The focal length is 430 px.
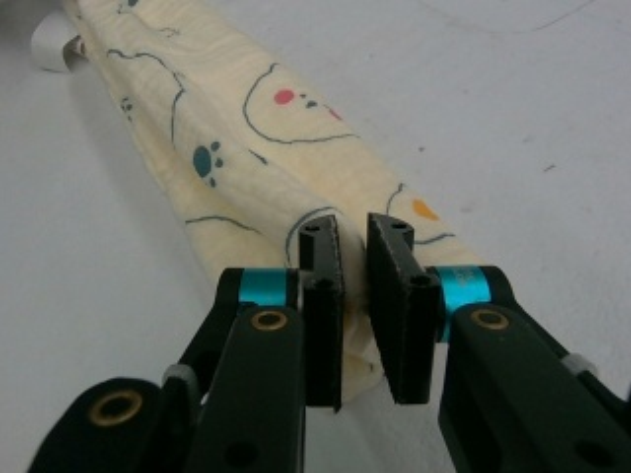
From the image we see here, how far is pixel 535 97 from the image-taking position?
0.168 m

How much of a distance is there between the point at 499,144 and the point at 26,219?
200 mm

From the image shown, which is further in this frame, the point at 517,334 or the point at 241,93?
the point at 241,93

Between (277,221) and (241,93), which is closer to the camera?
(277,221)

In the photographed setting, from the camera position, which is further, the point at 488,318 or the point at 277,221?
the point at 277,221

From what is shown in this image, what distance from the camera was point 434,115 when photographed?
17.3 cm

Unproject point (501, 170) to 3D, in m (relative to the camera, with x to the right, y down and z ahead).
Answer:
(0.066, -0.023, 0.153)

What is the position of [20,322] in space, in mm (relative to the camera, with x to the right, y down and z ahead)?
(-111, 32, 157)

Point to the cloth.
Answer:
(227, 129)

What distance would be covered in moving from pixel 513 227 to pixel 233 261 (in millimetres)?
92

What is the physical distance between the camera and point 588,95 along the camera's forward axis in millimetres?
164

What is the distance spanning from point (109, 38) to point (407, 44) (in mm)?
143

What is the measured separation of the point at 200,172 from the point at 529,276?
0.114 meters

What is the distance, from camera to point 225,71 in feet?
0.598

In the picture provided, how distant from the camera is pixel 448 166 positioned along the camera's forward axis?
15.8cm

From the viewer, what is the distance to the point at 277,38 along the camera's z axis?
223mm

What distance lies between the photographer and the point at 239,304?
0.264 ft

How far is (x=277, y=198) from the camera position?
0.124m
